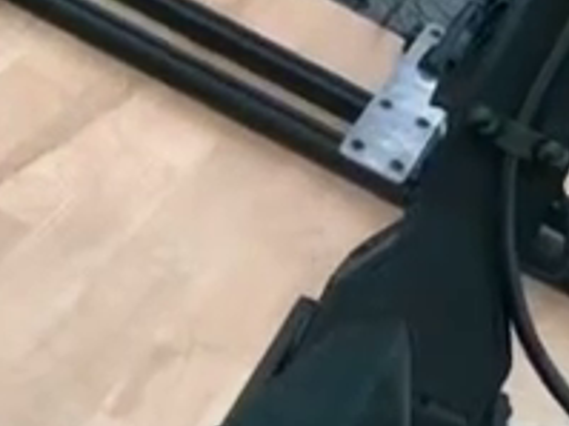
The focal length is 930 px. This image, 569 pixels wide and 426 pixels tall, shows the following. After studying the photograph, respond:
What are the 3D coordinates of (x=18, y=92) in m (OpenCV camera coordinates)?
(-0.166, -0.078, 0.628)

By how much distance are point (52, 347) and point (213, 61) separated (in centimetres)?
25.4

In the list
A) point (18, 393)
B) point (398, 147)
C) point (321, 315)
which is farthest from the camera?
point (398, 147)

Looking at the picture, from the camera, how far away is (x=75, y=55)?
26.13 inches

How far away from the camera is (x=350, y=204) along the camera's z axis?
0.63 meters

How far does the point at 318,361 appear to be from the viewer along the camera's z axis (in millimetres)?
92

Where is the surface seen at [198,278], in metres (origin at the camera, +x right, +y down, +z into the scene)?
(-0.048, 0.038, 0.563)

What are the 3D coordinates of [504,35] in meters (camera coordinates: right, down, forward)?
(0.066, -0.053, 0.271)

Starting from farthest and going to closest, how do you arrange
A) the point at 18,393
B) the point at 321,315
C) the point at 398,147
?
1. the point at 398,147
2. the point at 18,393
3. the point at 321,315

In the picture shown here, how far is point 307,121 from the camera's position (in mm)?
654

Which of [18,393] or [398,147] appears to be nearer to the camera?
[18,393]

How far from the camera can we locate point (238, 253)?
0.58 meters

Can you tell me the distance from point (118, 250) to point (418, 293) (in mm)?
316

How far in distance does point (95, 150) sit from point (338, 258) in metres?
0.17

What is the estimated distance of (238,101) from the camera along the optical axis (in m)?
0.65

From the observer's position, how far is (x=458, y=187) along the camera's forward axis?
277 mm

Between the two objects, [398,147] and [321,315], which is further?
[398,147]

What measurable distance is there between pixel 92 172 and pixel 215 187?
75 mm

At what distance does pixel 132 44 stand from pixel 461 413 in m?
0.45

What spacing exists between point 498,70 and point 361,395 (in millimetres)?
207

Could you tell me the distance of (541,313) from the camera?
1.977ft

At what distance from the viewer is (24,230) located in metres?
0.56
